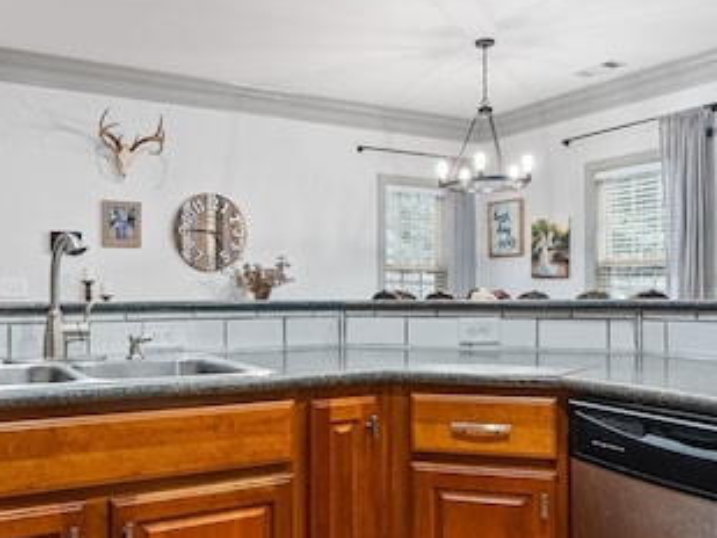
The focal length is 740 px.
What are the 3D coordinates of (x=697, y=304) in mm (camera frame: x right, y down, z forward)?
(992, 110, 2248)

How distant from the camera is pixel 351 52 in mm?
4394

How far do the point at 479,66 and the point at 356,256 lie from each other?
1715mm

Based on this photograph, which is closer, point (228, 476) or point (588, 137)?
point (228, 476)

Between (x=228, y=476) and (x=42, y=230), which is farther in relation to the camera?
(x=42, y=230)

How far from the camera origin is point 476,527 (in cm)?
186

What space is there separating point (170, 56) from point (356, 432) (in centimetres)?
325

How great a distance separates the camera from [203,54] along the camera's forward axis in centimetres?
439

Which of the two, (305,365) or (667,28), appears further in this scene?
(667,28)

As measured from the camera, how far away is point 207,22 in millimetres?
3868

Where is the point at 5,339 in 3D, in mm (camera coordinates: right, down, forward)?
(-1068, 215, 2150)

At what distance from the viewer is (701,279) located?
459 cm

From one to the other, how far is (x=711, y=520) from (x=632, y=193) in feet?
13.2

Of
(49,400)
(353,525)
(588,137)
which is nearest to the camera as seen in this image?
(49,400)

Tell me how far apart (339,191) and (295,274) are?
2.43ft

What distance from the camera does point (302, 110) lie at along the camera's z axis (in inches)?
213

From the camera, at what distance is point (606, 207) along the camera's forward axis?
535 cm

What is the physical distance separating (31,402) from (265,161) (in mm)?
3963

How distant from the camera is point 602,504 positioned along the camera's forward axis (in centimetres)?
171

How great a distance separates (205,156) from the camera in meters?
5.02

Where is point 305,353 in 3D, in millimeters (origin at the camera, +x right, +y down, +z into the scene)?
(-182, 282, 2421)

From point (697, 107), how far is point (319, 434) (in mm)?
3845

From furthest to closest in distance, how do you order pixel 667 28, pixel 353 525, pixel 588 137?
1. pixel 588 137
2. pixel 667 28
3. pixel 353 525
